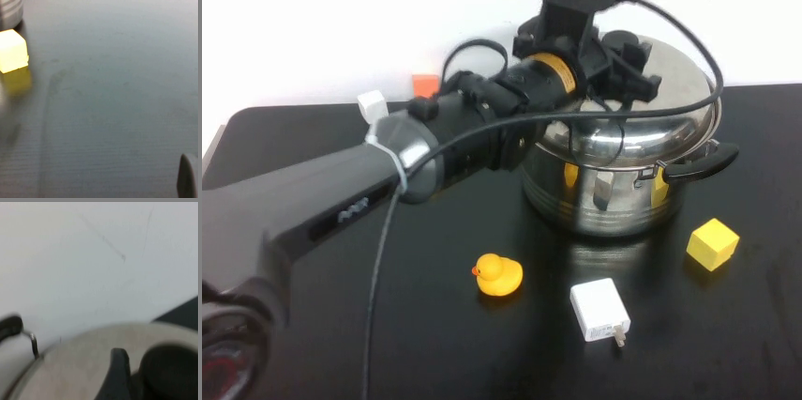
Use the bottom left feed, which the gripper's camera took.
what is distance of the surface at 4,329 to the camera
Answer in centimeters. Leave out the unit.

24.5

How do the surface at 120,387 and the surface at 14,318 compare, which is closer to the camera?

surface at 120,387

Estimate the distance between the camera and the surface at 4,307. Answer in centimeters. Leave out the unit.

27.8

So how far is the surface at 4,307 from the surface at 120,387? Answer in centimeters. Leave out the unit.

23.1

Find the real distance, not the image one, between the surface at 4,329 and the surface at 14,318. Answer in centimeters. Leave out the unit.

1.7

